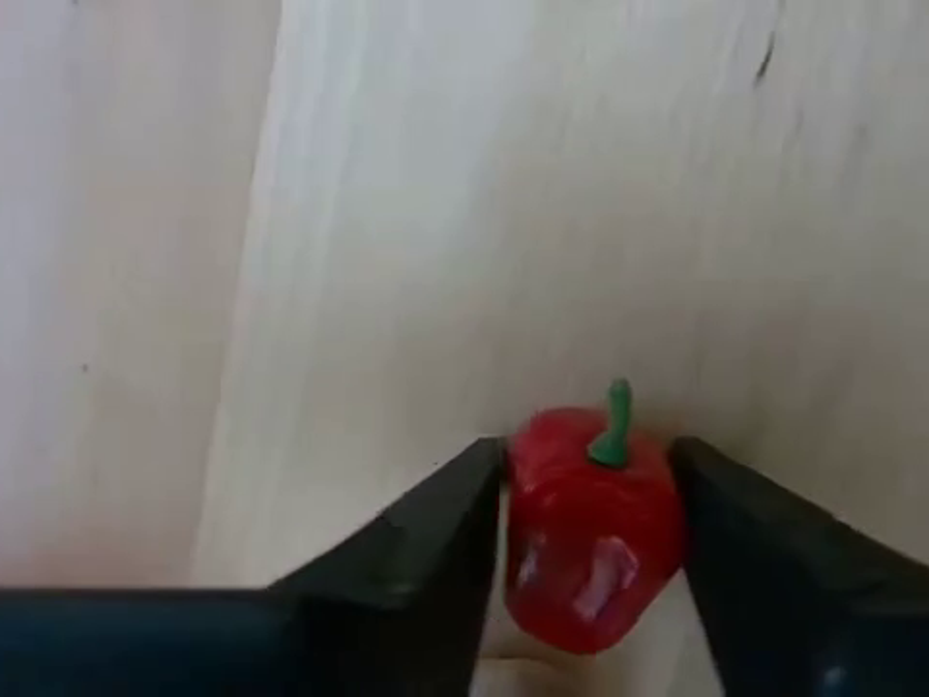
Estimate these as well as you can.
Judging by the image, how wide do you think the small red pepper is? (in inches) Answer: 1.0
Determine the length of the small red pepper. (in inches) Answer: 1.5
Estimate the distance from the camera to the small red pepper. (in inches) Answer: 3.5
